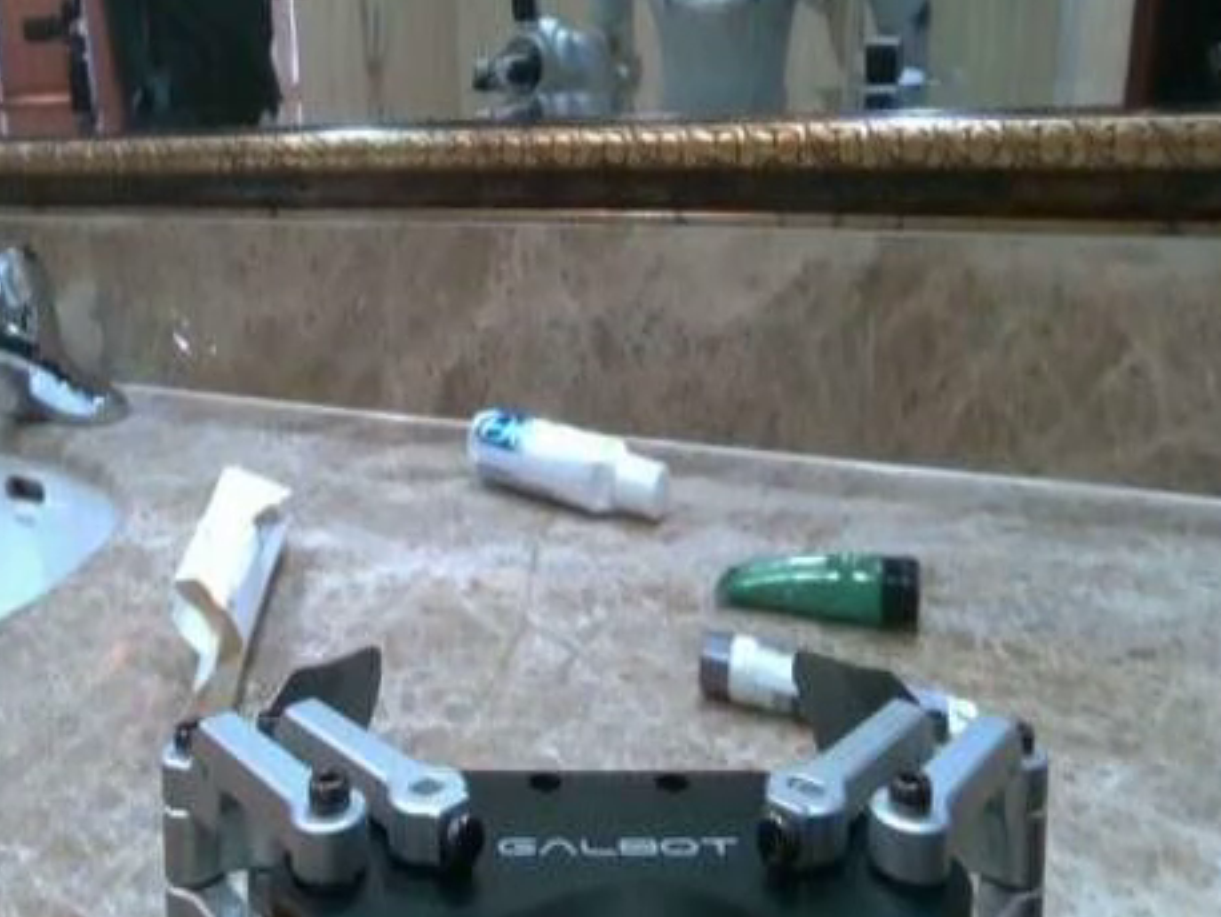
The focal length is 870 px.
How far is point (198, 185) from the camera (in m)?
0.730
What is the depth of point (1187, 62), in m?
1.301
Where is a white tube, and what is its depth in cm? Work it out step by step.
Pixel: (585, 470)
Opposite edges: (467, 439), (668, 493)
Size in the image = sqrt((668 - 467)**2 + (493 - 439)**2) = 208 px
Actual size ~ 13.4 cm
Distance = focal length * actual size / size in the image = 870 * 13.4 / 208 = 56.0 cm
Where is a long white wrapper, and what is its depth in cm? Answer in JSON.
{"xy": [230, 561], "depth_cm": 41.0}
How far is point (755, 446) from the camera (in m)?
0.593
